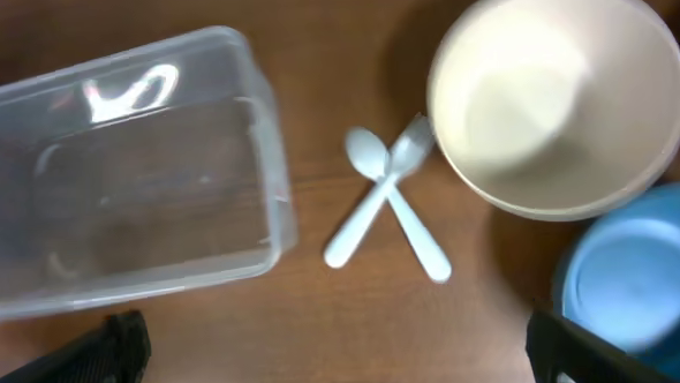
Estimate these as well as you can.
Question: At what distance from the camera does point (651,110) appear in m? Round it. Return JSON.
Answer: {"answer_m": 0.28}

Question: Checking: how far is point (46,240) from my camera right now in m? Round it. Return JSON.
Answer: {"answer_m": 0.40}

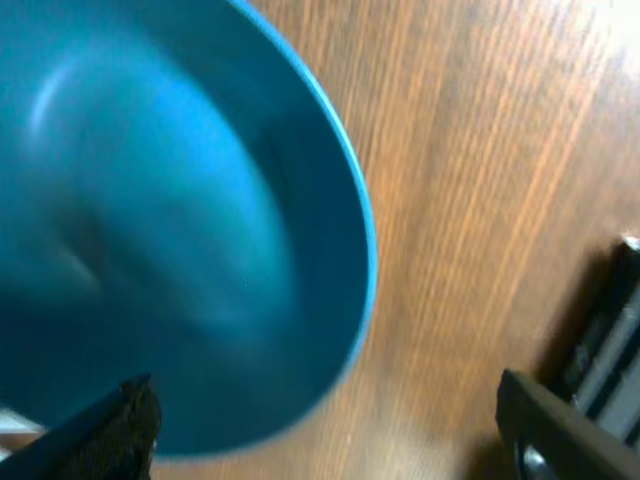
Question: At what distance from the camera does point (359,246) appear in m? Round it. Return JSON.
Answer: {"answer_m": 0.14}

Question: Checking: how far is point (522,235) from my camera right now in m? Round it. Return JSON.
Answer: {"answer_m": 0.17}

